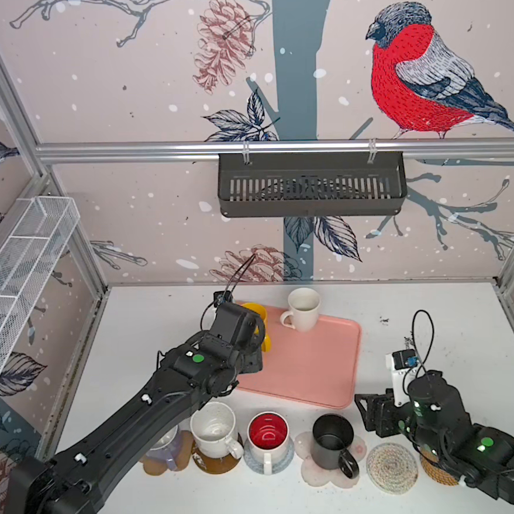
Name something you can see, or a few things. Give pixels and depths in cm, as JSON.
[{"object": "cream mug at back", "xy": [303, 315], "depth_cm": 106.3}, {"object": "multicolour zigzag woven coaster", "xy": [391, 468], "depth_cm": 88.2}, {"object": "black mug", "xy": [332, 435], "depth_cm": 91.4}, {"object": "blue grey woven coaster", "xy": [255, 466], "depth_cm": 88.5}, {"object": "pink flower shaped coaster", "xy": [316, 476], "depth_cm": 87.6}, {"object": "red inside white mug", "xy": [268, 434], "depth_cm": 91.1}]
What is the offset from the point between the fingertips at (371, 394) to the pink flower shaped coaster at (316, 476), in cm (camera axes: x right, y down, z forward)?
-10.0, 18.1, 6.3
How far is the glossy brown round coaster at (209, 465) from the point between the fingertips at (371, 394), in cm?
36.6
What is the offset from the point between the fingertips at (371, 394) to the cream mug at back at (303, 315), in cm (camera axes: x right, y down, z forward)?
-11.8, -15.3, 25.0
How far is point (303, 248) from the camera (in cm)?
119.5
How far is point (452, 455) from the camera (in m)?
0.60
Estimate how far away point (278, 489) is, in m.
0.87
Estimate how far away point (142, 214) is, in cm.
109.8
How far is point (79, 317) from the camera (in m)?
1.19
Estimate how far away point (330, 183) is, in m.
1.09
